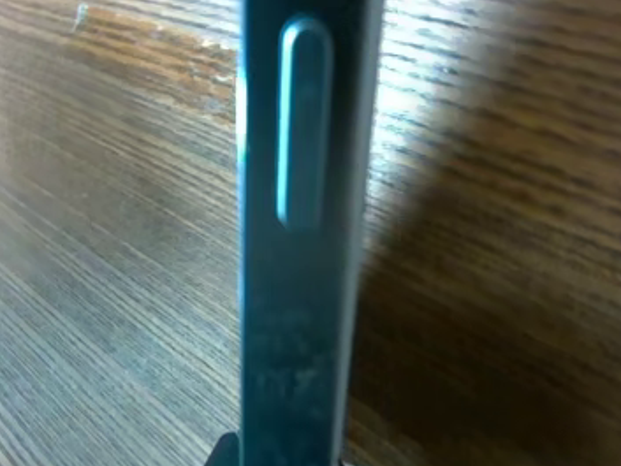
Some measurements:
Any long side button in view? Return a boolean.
True
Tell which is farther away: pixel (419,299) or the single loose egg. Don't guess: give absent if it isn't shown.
absent
